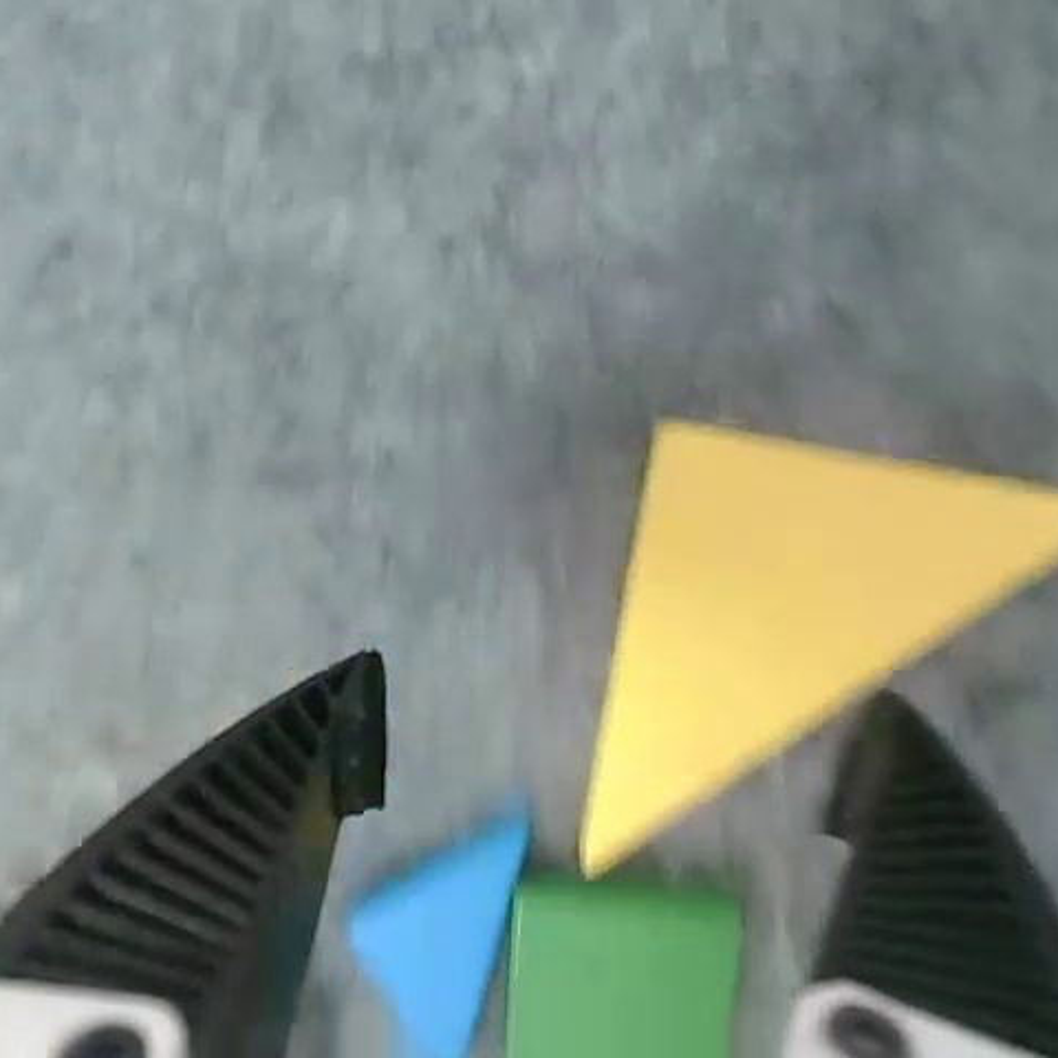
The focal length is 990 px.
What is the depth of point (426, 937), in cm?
16.1
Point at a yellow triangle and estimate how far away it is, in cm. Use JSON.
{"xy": [787, 607], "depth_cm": 16.1}
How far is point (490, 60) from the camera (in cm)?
16.1
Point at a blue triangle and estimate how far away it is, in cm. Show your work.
Location: (446, 935)
Edge pixels: (357, 905), (500, 943)
Size in the image = √((500 − 357)² + (943 − 905)²) = 148 px
Real size ≈ 2.4 cm
Distance from the camera = focal length × real size ÷ size in the image = 990 × 2.4 ÷ 148 = 16.1 cm
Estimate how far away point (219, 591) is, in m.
0.167
